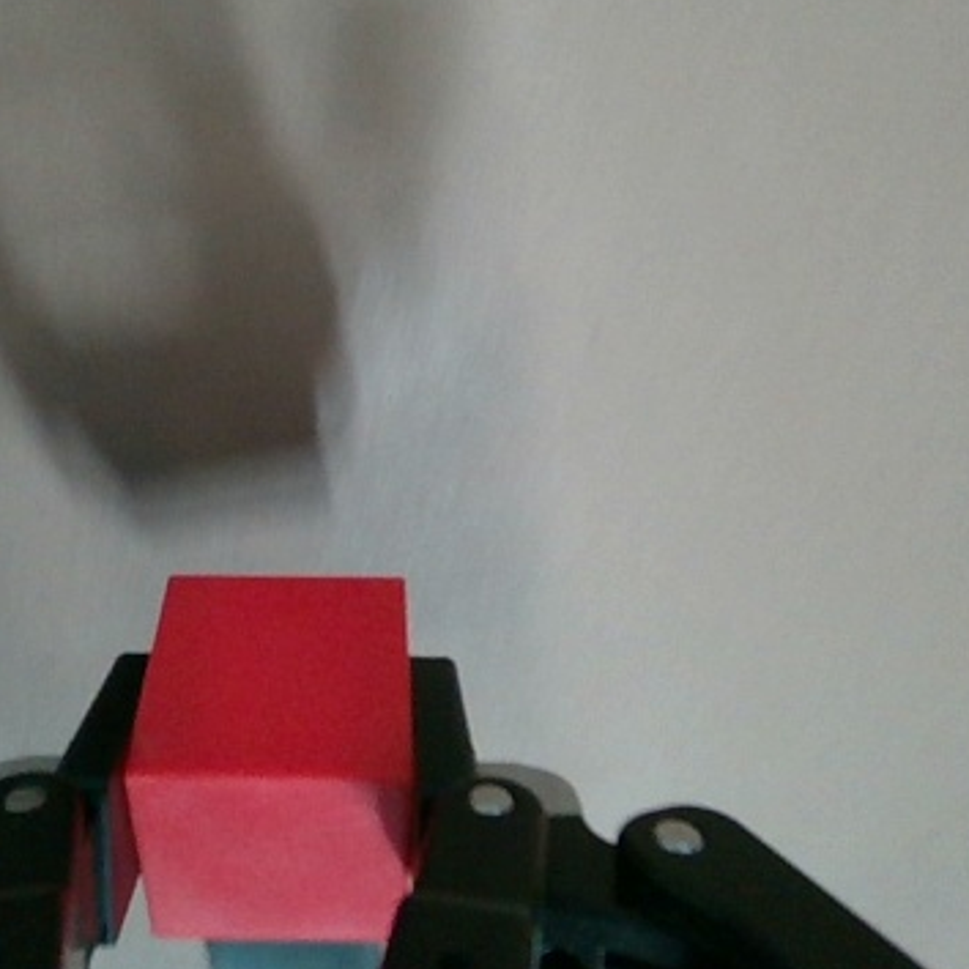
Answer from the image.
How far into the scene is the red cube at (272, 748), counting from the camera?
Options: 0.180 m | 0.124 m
0.124 m
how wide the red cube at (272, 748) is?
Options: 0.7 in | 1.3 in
1.3 in
